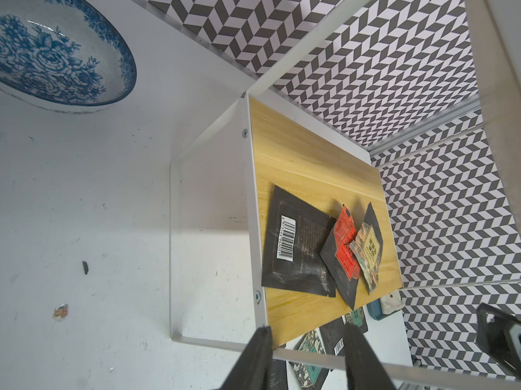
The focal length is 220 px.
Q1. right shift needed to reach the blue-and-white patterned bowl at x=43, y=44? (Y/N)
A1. N.

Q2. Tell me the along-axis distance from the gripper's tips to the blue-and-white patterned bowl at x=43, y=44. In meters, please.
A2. 0.195 m.

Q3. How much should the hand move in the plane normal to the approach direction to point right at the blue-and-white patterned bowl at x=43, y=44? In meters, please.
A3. 0.242 m left, 0.117 m up.

